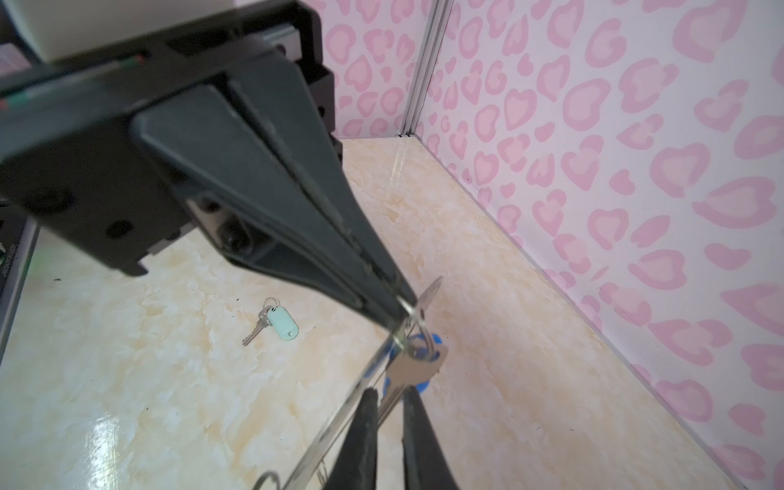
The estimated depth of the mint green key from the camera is 35 cm.
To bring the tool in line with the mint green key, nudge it left.
